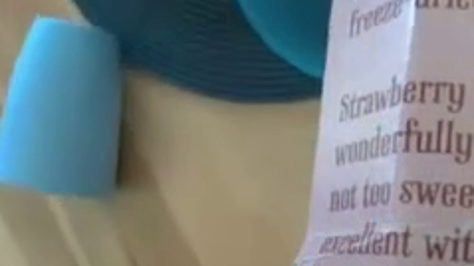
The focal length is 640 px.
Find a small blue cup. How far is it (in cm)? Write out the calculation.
Position in the image: (58, 137)
Edges: (48, 194), (85, 25)
Apparent size = √((85 − 48)² + (194 − 25)²) = 173 px
Real size ≈ 10.5 cm
Depth = focal length × real size / apparent size = 640 × 10.5 / 173 = 38.8 cm
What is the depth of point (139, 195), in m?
0.438
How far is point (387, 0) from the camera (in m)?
0.076
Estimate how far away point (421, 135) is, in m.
0.069
